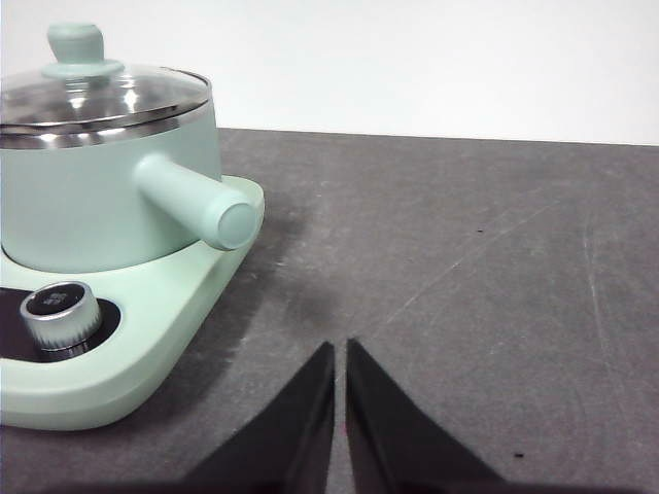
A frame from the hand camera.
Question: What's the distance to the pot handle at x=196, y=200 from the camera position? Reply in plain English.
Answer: Estimated at 23.2 centimetres.

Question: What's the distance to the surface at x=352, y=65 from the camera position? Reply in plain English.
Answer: Estimated at 67.5 centimetres.

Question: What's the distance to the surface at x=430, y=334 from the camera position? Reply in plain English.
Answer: Estimated at 32.2 centimetres.

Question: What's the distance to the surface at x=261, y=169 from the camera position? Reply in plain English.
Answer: Estimated at 58.9 centimetres.

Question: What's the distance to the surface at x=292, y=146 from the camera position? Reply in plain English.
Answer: Estimated at 66.5 centimetres.

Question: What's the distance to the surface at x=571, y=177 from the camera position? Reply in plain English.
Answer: Estimated at 56.5 centimetres.

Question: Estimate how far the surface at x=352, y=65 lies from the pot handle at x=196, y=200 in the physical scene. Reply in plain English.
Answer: I get 51.2 centimetres.

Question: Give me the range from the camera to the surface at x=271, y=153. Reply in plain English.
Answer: Its depth is about 63.9 centimetres.

